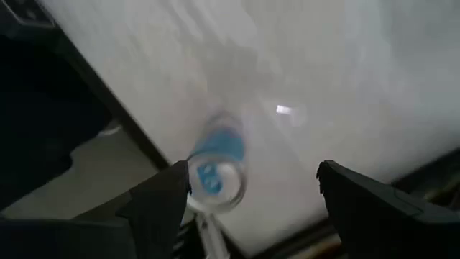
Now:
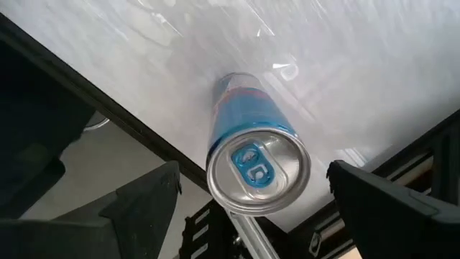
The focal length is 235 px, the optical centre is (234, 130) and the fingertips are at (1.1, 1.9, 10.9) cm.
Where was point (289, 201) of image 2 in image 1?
[229, 208]
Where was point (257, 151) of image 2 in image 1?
[214, 169]
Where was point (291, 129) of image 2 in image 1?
[244, 162]
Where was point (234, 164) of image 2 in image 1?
[198, 173]
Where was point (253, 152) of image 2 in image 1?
[211, 168]
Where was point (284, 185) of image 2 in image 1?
[228, 197]
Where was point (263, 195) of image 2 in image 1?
[213, 199]
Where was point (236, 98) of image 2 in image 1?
[217, 132]
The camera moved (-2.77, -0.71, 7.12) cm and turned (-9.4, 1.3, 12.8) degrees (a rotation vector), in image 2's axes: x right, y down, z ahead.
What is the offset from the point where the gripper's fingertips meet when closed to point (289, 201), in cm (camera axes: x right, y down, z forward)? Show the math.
Same point in image 1: (229, 208)
Lens distortion: small
Corrected for the turn = (229, 208) rotated by (9.4, -1.3, -12.8) degrees = (237, 167)
Disparity in x = 237 − 289 = -52 px
Pixels from centre = 237 − 234 = 3 px
Depth = (focal length × move right − pixels from centre × move ahead) / disparity = (235 × (-2.77) − 3 × 7.12) / (-52) = (-650.95 − 21.36) / (-52) = -672.31 / (-52) = 12.9 cm
Right of the camera = (x − centre x) × depth / focal length = (289 − 234) × 12.9 / 235 = 3.0 cm
Down from the camera = (y − centre y) × depth / focal length = (201 − 130) × 12.9 / 235 = 3.9 cm
From the fingertips = (right, down, depth) − fingertips = (3.0, 3.9, 12.9) − (1.1, 1.9, 10.9) = (1.9, 2.0, 2.0) cm
Between the fingers? no
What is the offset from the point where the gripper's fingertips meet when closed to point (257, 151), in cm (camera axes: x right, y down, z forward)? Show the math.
Same point in image 1: (214, 169)
Lens distortion: small
Corrected for the turn = (214, 169) rotated by (9.4, -1.3, -12.8) degrees = (214, 134)
Disparity in x = 214 − 257 = -43 px
Pixels from centre = 214 − 234 = -20 px
Depth = (focal length × move right − pixels from centre × move ahead) / disparity = (235 × (-2.77) − (-20) × 7.12) / (-43) = (-650.95 − (-142.4)) / (-43) = -508.55 / (-43) = 11.8 cm
Right of the camera = (x − centre x) × depth / focal length = (257 − 234) × 11.8 / 235 = 1.2 cm
Down from the camera = (y − centre y) × depth / focal length = (151 − 130) × 11.8 / 235 = 1.1 cm
From the fingertips = (right, down, depth) − fingertips = (1.2, 1.1, 11.8) − (1.1, 1.9, 10.9) = (0.1, -0.8, 0.9) cm
Between the fingers? maybe
